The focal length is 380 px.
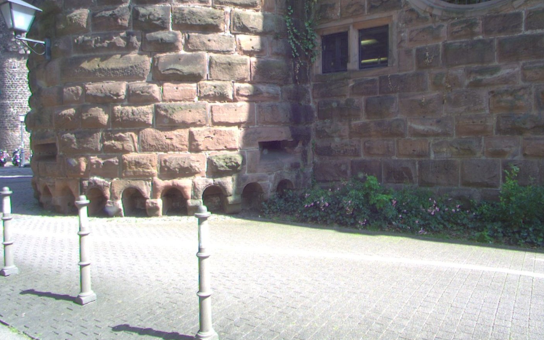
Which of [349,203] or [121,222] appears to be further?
[121,222]

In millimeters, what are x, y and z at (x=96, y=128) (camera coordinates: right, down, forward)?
(-3119, -726, 7115)

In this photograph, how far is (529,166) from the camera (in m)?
5.77

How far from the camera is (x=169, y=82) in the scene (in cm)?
688

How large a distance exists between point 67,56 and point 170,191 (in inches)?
120

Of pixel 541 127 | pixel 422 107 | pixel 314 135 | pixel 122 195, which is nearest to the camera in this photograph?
pixel 541 127

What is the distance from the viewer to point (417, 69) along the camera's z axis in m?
6.72

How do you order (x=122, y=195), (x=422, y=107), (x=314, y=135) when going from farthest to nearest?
(x=314, y=135) → (x=122, y=195) → (x=422, y=107)

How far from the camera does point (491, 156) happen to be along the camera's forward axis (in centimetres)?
610

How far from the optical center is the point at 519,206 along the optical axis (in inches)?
203

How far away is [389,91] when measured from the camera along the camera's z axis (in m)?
6.99

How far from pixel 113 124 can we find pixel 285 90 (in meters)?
3.18

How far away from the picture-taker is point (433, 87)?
6.56 meters

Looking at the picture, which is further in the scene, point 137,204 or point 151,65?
point 137,204

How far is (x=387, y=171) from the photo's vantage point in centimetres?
716

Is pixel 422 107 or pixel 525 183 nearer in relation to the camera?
pixel 525 183

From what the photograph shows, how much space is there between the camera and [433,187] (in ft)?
22.0

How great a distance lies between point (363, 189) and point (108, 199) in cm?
459

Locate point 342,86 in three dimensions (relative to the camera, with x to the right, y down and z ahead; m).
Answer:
(1.43, -1.64, 7.58)

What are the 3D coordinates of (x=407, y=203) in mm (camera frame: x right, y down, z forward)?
(2252, 525, 6181)

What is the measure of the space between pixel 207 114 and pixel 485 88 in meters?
4.81

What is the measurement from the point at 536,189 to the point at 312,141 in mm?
4159

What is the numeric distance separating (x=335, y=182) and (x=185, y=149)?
3.04 meters
